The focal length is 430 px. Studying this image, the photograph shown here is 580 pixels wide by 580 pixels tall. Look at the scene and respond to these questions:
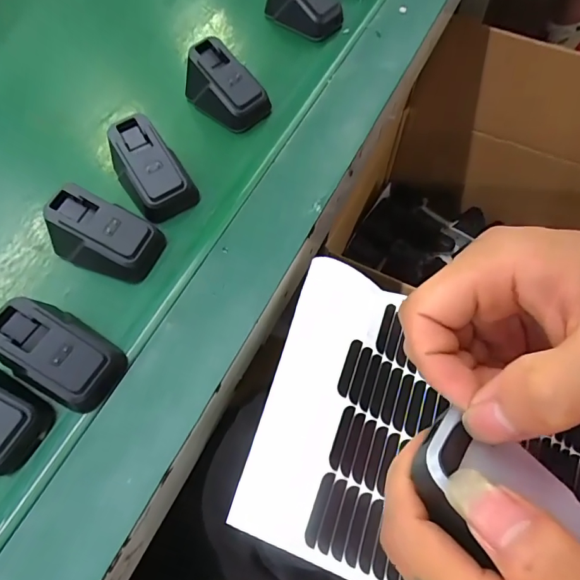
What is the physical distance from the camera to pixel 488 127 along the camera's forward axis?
0.757 metres

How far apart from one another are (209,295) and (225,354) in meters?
0.041

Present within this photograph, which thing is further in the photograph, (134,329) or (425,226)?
(425,226)

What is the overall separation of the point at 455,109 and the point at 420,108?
2.33 inches

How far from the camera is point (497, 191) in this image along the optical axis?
863 mm

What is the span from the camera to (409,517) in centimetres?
14.7

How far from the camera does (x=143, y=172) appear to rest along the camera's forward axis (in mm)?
294

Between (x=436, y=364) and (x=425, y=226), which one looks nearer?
(x=436, y=364)

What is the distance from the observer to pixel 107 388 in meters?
0.253

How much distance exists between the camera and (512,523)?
12.7 cm

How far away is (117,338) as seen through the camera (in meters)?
0.273

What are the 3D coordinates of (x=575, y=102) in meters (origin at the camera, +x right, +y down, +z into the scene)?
(0.427, -0.280, 0.649)

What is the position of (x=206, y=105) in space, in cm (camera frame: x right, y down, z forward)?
(-6.6, -14.7, 34.5)

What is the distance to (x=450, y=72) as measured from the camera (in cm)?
68.7

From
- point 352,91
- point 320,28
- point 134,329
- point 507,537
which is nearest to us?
point 507,537

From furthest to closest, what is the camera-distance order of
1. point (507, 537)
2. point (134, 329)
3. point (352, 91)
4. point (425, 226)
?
point (425, 226) → point (352, 91) → point (134, 329) → point (507, 537)

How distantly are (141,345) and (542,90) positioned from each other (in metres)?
0.700

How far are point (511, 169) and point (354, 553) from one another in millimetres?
783

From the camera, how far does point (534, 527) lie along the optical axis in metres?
0.125

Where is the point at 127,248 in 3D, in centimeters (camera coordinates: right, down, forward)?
(-10.3, -2.6, 27.5)

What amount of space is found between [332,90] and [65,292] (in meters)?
0.245

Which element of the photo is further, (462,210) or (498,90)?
(462,210)

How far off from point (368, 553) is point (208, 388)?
125 mm
